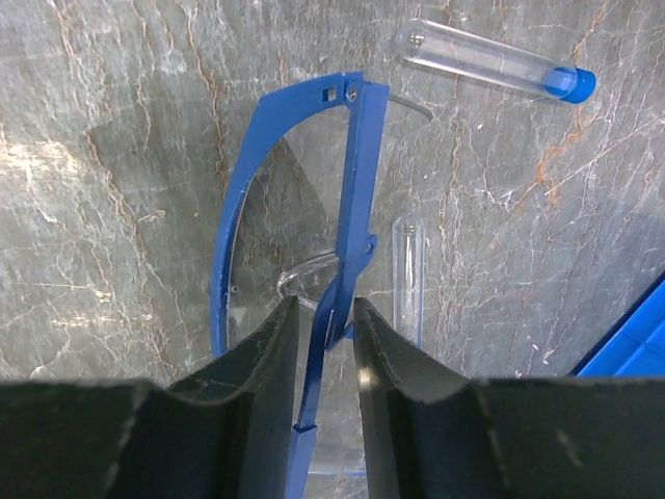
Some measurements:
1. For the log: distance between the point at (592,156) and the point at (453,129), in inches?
3.4 inches
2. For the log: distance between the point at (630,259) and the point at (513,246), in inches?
4.1 inches
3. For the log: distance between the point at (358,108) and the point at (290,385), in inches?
2.9 inches
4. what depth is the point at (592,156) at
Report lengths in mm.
192 millimeters
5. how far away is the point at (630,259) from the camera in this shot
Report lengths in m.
0.244 meters
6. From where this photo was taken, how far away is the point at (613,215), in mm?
218 millimeters
